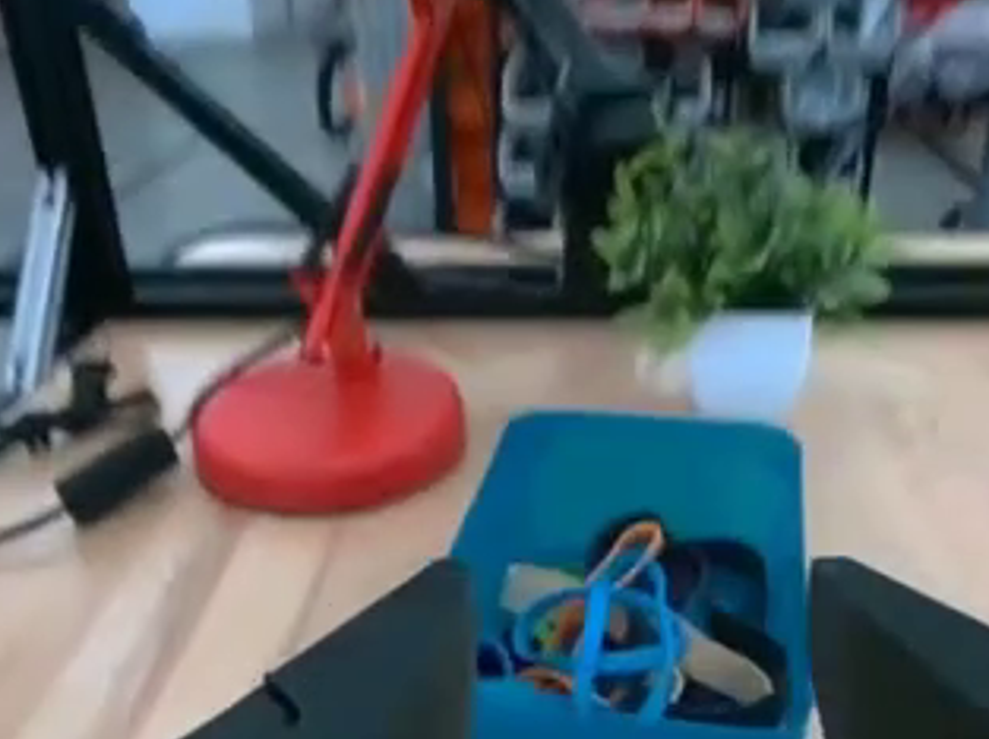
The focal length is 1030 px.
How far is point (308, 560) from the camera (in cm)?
48.0
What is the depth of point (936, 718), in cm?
7.8
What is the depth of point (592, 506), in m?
0.475
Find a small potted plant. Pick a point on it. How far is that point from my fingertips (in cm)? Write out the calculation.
Where the fingertips would meet: pixel (639, 600), depth ≈ 10.9 cm
Small potted plant: pixel (747, 247), depth ≈ 51.7 cm
Forward = object depth − fingertip depth = 51.7 − 10.9 = 40.8 cm
Right of the fingertips ≈ 9.4 cm
Down from the fingertips ≈ -10.9 cm
Straight-line distance = √(forward² + right² + down²) = √(40.8² + 9.4² + (-10.9)²) = 43.3 cm
